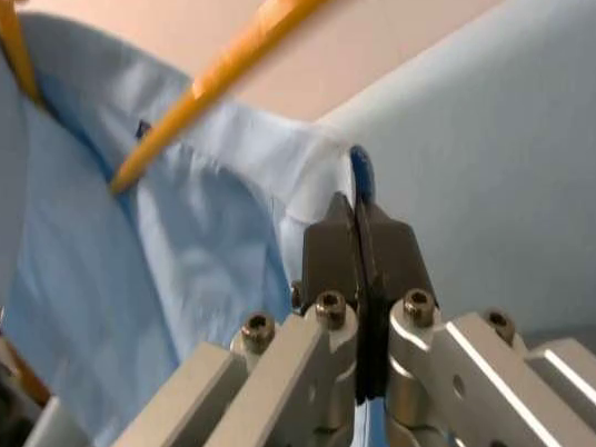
Tell me how far into the scene the spot at (x=499, y=170) sits, measured from the camera. A rough figure will do.

about 21 inches

Which sits in front relative to the camera, the spot at (x=450, y=95) or the spot at (x=325, y=88)?

the spot at (x=450, y=95)

How far off is the spot at (x=569, y=245) from whoever took this picture? A rough figure will do.

about 20 inches

